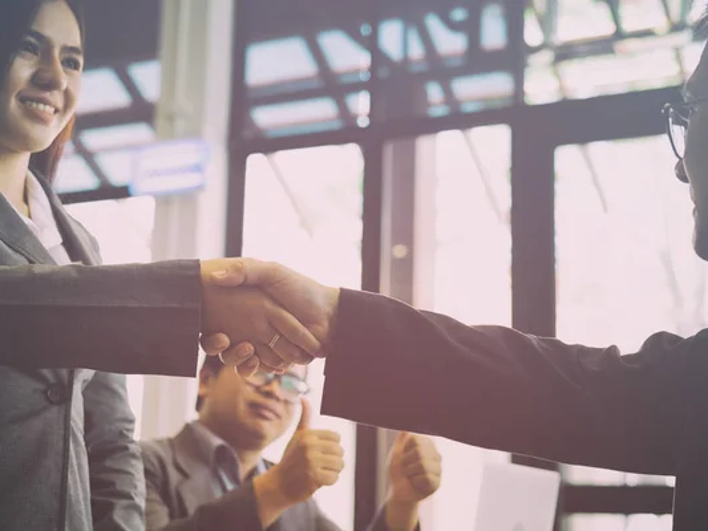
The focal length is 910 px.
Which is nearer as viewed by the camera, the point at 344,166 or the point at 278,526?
the point at 278,526

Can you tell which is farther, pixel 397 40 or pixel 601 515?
pixel 397 40

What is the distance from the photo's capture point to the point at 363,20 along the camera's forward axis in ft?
13.8

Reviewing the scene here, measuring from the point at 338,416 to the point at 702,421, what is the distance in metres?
0.50

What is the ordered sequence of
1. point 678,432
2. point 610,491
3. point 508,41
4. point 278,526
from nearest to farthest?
point 678,432, point 278,526, point 610,491, point 508,41

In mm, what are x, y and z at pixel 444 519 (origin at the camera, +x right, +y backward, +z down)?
(350, -3520, 985)

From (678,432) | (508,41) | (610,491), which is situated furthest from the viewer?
(508,41)

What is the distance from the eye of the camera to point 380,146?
403 centimetres

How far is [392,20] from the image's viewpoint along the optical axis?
415 cm

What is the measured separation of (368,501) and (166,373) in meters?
2.63

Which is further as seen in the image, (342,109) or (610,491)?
(342,109)

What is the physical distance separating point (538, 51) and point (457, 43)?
1.26 feet

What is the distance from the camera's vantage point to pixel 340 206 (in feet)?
13.4

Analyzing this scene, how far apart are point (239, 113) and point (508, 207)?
148 cm

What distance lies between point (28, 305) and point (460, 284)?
2694 mm

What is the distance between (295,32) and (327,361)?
3.29 metres

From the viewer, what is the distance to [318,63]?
4.26 m

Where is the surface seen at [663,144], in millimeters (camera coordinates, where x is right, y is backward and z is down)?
(1191, -3496, -468)

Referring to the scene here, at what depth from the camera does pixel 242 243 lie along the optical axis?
14.0ft

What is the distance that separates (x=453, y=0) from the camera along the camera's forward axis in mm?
4073

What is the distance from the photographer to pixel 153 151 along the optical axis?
4214mm

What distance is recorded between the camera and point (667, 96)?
3459 millimetres

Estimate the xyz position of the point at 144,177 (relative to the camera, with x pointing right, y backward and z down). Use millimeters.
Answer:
(-978, -4242, -412)
